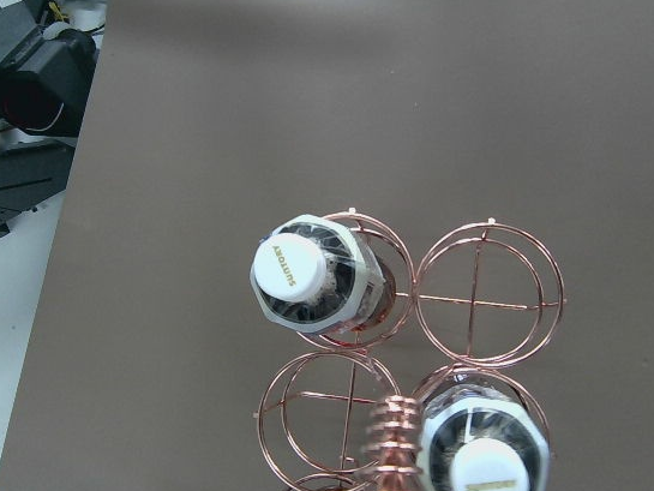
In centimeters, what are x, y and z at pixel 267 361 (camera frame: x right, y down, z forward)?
(-5.6, 10.8, 51.8)

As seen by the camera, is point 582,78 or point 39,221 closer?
point 582,78

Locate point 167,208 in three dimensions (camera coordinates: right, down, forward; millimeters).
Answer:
(-154, -36, 542)

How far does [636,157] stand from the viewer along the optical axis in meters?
0.495

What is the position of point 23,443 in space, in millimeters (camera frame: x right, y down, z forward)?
(-293, 192, 538)

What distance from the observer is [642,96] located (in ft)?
1.637

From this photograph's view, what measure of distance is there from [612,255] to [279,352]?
0.312 m

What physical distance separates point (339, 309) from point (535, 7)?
0.366 metres

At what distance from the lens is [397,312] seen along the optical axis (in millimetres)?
508

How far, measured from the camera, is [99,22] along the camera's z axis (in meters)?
0.668

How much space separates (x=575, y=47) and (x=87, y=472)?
0.604 metres

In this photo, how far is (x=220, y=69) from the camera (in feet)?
1.796

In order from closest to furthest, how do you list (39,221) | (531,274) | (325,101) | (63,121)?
(531,274), (325,101), (63,121), (39,221)

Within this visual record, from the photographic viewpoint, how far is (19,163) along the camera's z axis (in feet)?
1.769

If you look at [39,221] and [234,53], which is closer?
[234,53]

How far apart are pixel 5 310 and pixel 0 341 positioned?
3.7 centimetres

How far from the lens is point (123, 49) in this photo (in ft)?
1.835

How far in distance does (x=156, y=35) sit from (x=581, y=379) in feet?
1.684

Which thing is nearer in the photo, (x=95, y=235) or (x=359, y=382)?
(x=359, y=382)

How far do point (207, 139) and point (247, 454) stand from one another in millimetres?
299

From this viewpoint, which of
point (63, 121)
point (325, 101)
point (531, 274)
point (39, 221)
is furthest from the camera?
point (39, 221)

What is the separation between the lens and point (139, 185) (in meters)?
0.546

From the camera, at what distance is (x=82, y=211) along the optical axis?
550 mm
